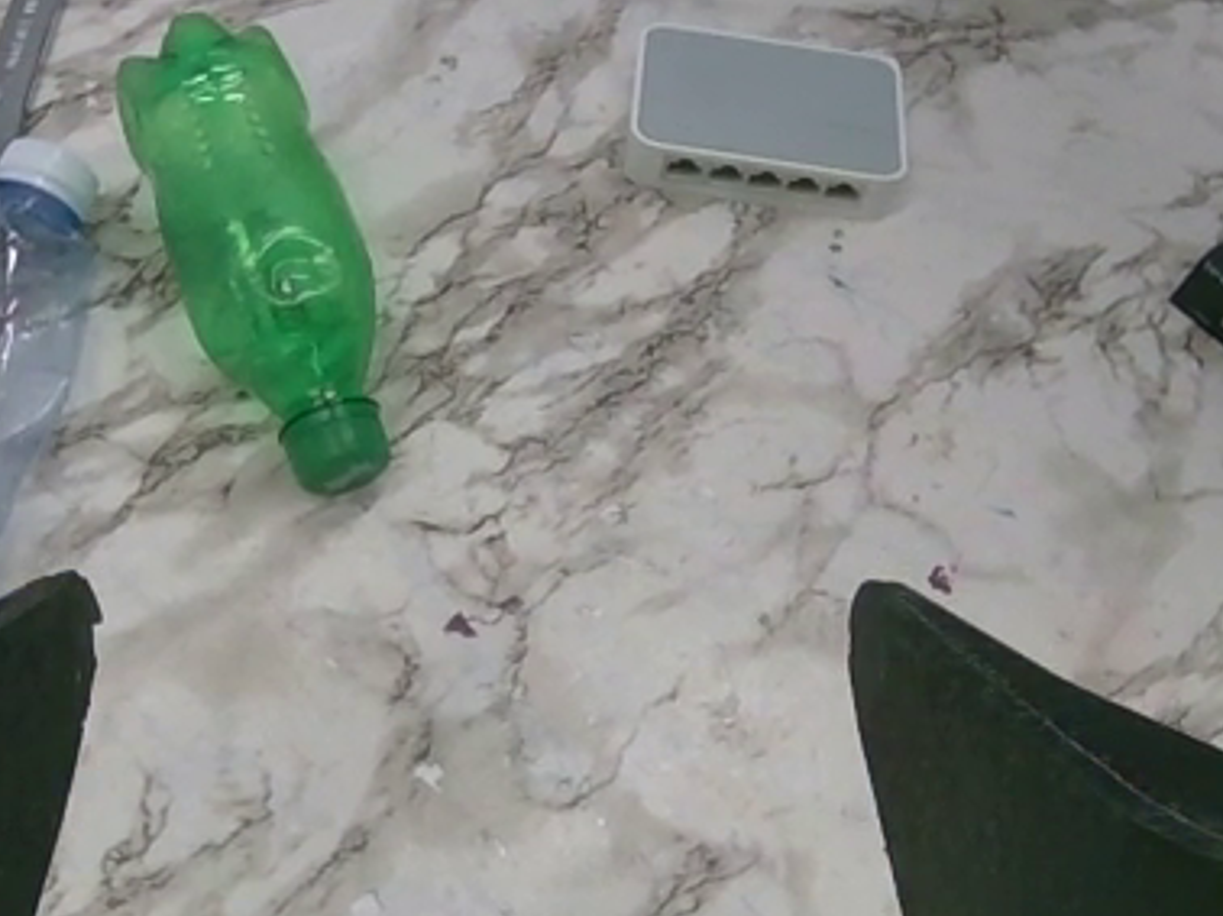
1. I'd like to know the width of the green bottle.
I'd put it at 5.8 cm.
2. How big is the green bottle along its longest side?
16.2 cm end to end.
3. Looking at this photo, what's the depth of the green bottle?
Estimated at 38.8 cm.
